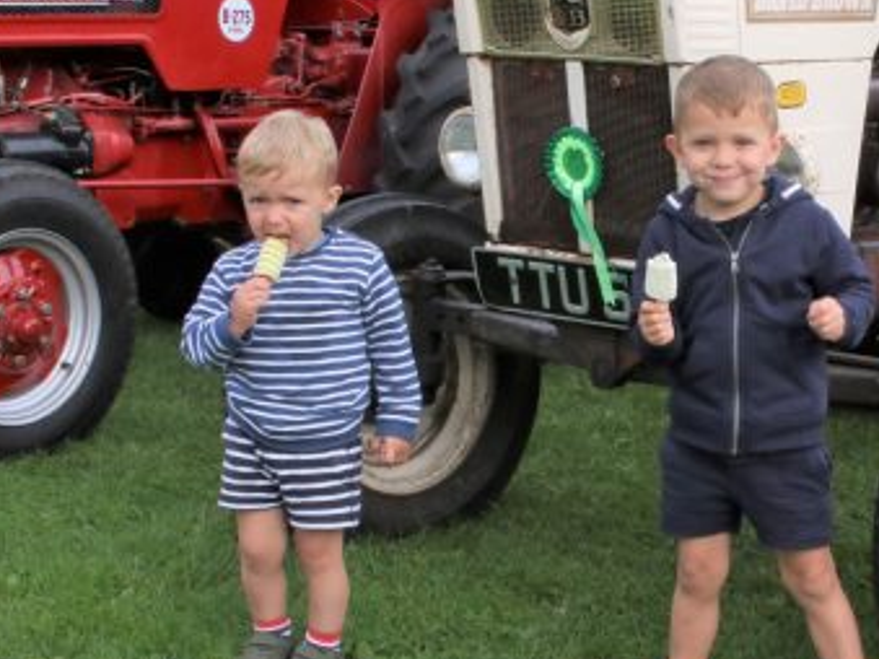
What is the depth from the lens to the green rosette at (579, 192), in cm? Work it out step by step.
Edges: (583, 129), (606, 308)
Real size across the line of sight ≈ 36.6 cm
Apparent size = sqrt((606 - 583)^2 + (308 - 129)^2) = 180 px
Focal length ≈ 1780 px
Distance = focal length * real size / apparent size = 1780 * 36.6 / 180 = 361.9 cm
